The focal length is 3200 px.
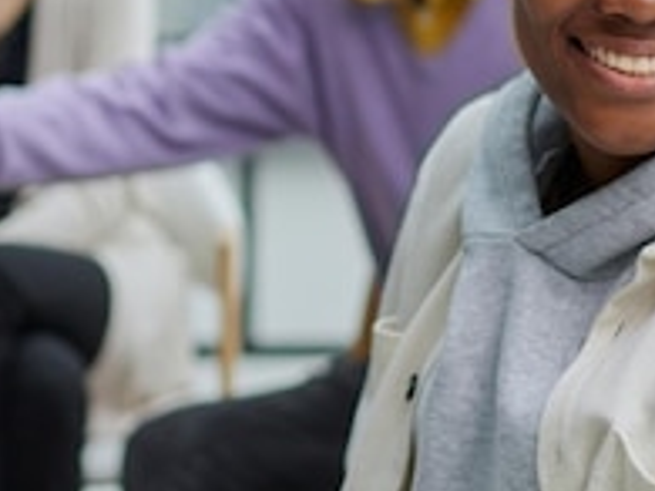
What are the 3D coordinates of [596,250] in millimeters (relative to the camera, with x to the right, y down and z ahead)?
(162, 3, 1956)

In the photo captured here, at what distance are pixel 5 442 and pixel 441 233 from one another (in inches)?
60.8

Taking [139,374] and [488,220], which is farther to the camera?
[139,374]

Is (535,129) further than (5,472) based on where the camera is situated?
No

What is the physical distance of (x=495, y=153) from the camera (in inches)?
82.0

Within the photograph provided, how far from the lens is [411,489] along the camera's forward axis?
2.07 meters

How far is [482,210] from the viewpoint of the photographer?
2.06 metres

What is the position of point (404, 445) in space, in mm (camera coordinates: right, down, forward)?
(50, 130, 2089)

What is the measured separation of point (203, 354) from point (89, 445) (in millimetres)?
2101

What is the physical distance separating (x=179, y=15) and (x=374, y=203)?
234cm

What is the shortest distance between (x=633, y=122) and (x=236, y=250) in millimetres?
1975

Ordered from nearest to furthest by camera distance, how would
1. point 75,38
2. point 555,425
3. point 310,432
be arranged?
point 555,425 → point 310,432 → point 75,38

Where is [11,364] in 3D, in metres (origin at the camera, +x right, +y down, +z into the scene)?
(-0.36, 0.14, 3.63)

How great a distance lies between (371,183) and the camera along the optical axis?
3444 mm

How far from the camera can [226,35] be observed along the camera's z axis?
140 inches

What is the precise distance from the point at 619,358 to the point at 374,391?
0.27 meters

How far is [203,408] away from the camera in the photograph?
10.8 ft

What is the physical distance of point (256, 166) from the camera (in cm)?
580

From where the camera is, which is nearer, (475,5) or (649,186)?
(649,186)

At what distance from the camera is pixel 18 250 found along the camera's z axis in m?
3.67

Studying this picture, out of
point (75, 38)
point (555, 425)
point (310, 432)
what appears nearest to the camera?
point (555, 425)

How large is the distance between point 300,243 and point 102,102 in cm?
243

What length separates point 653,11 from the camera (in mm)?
1909
